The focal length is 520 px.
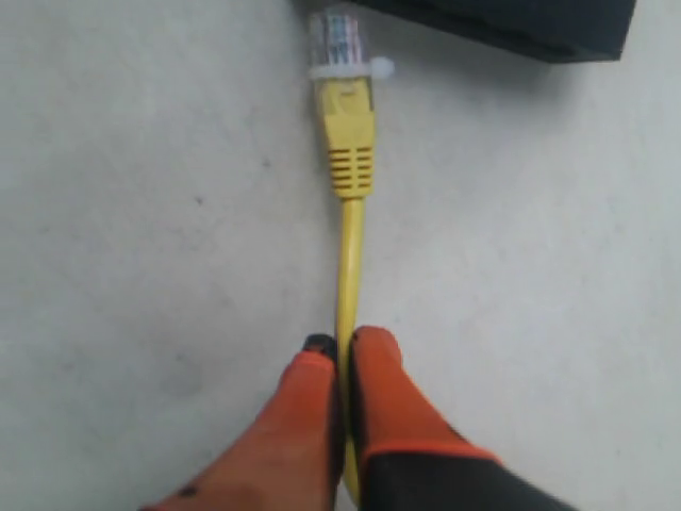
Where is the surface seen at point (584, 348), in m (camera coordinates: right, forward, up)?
(0.086, 0.186, -0.040)

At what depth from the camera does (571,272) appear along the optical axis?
0.572 feet

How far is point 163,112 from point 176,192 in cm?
1.8

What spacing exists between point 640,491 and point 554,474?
55mm

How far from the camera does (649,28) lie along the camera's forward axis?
160 millimetres

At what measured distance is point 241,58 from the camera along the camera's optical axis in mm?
119

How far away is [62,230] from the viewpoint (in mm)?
114

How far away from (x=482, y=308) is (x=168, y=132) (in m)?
0.11

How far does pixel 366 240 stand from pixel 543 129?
6.3 cm

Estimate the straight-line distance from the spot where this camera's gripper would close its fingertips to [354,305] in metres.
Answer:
0.02

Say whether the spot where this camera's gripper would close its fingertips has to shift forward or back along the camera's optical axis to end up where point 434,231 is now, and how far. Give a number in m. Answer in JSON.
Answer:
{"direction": "forward", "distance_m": 0.030}

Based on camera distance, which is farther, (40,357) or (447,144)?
(447,144)

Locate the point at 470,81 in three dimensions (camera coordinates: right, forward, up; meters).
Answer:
(0.035, 0.142, 0.041)

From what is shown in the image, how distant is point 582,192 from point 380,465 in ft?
0.42

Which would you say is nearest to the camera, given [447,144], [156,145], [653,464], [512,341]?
[156,145]

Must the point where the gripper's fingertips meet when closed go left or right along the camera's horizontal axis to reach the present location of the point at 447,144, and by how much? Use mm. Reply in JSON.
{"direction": "right", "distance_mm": 28}

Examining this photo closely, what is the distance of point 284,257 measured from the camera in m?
0.14

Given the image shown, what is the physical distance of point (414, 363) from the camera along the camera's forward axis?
0.16 meters

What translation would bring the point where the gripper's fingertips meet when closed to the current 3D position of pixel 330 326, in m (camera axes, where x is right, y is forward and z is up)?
(-0.004, 0.025, 0.008)

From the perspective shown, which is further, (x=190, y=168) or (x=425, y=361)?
(x=425, y=361)

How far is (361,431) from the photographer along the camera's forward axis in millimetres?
90

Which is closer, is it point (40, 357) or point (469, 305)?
point (40, 357)

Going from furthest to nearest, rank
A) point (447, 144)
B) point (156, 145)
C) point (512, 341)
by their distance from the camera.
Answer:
point (512, 341), point (447, 144), point (156, 145)

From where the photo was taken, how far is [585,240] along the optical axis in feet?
0.57

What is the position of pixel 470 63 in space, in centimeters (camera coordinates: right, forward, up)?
(3.5, 14.1, 4.6)

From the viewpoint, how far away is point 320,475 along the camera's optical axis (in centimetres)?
6.6

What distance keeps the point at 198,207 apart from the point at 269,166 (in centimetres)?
1.9
